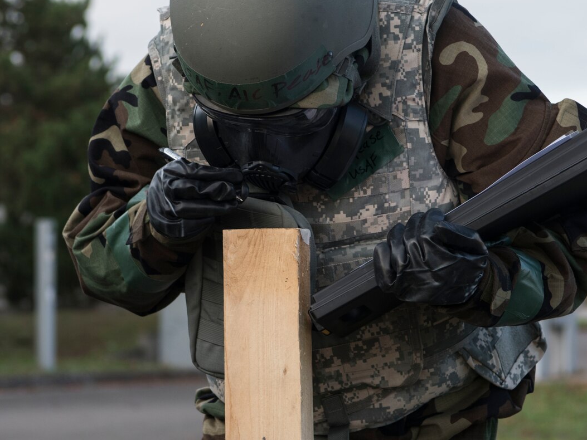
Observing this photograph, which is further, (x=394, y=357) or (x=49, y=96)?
(x=49, y=96)

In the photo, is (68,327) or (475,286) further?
(68,327)

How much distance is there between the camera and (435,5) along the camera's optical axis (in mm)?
2185

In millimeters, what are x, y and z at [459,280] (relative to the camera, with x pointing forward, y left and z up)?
(1833, -253, -92)

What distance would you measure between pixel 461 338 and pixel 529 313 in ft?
0.61

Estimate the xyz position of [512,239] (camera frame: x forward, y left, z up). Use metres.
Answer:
(2.12, -0.39, -0.03)

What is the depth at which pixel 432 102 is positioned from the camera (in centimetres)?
220

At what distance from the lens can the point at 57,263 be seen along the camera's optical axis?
2087 cm

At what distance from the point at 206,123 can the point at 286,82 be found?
0.27 meters

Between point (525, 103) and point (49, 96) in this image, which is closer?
point (525, 103)

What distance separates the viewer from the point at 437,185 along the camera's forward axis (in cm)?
217

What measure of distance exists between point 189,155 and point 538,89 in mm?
645

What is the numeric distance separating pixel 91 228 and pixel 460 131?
70 centimetres

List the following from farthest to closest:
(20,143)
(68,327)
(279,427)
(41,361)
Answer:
1. (20,143)
2. (68,327)
3. (41,361)
4. (279,427)

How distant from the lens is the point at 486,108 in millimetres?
2135

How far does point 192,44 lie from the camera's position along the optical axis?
1.94 m

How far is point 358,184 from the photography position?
2193 mm

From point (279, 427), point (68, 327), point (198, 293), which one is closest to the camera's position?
point (279, 427)

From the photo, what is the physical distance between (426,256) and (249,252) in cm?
28

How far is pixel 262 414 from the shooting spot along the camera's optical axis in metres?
1.87

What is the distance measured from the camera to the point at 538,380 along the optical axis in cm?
1355

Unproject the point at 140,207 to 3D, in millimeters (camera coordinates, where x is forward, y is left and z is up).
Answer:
(2112, 265, 22)

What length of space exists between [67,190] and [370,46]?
18572 mm
